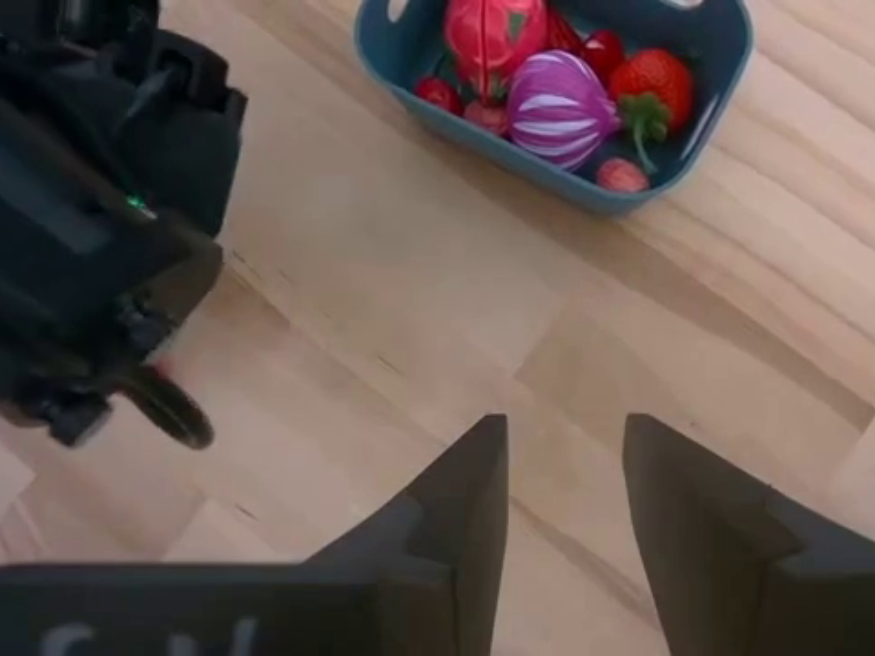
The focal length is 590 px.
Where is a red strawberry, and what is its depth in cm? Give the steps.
Location: (618, 175)
Opposite edges: (599, 170), (647, 180)
Size in the image = sqrt((647 - 599)^2 + (180 - 170)^2) = 49 px
True size: about 2.3 cm
Depth = focal length * true size / size in the image = 590 * 2.3 / 49 = 27.7 cm
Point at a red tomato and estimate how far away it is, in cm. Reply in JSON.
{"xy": [602, 53], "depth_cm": 28.3}
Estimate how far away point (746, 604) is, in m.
0.063
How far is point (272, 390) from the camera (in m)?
0.297
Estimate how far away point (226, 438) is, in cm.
29.5
